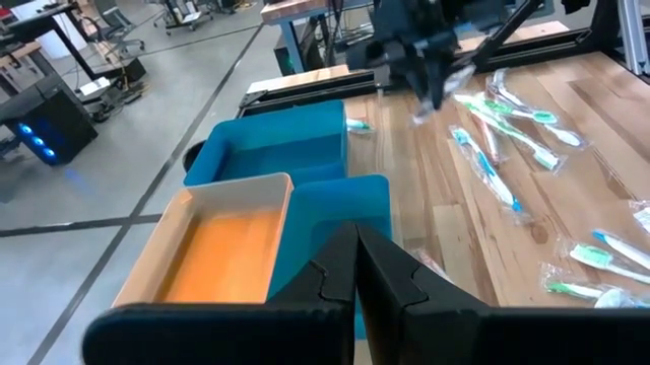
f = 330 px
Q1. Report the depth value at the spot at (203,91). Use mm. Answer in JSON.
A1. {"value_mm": 3460}

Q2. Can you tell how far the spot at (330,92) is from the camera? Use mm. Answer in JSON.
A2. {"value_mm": 734}

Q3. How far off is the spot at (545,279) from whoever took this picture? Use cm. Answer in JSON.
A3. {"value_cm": 33}

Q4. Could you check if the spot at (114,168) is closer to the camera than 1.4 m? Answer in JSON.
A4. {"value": false}

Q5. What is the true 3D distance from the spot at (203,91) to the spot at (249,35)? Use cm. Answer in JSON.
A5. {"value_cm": 162}

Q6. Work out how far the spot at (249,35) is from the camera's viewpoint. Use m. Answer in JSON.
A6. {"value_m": 4.61}

